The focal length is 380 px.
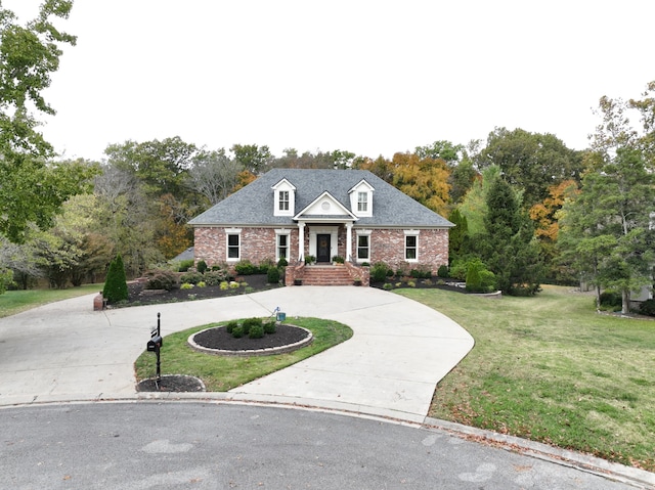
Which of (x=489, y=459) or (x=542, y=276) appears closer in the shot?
(x=489, y=459)

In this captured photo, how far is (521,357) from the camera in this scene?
8484mm

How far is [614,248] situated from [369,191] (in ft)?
46.2

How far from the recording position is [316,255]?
84.3 feet

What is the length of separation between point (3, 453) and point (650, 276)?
1982cm

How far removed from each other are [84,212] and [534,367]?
87.5ft

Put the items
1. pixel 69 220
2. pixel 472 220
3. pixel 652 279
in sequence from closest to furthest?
pixel 652 279, pixel 69 220, pixel 472 220

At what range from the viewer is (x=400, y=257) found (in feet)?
83.7

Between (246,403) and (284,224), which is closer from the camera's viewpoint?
(246,403)

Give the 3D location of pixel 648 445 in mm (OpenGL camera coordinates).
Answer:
(4090, -2557, -4828)

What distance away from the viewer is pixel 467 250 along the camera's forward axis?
2681cm

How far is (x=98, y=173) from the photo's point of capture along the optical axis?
9.34 meters

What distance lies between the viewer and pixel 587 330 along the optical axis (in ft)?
38.9

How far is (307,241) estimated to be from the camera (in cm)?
2541

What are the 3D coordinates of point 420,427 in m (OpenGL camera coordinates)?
(1.32, -2.60, -5.41)

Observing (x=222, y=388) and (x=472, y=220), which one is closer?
(x=222, y=388)

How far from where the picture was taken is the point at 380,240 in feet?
84.0

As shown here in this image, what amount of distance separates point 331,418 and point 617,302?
1740cm

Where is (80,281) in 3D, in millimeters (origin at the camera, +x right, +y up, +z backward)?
(-18291, -2727, -28031)

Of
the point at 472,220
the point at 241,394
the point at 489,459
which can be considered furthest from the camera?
the point at 472,220

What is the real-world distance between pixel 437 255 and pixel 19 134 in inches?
881

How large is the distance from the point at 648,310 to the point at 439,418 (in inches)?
613

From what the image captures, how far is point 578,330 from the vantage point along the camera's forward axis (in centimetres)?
1180
